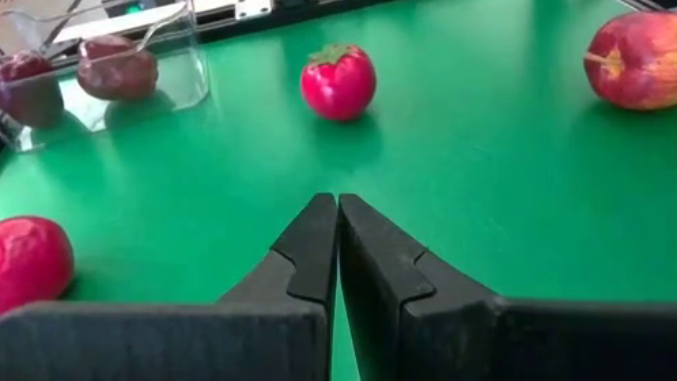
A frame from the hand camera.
- Of two statements, 'the red-yellow apple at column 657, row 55 is left of the centre' and 'the red-yellow apple is right of the centre', which is true, the second or the first?
- the second
- Viewed in portrait after an anticlockwise quarter-turn, does the red-yellow apple lie toward the bottom or top?
- top
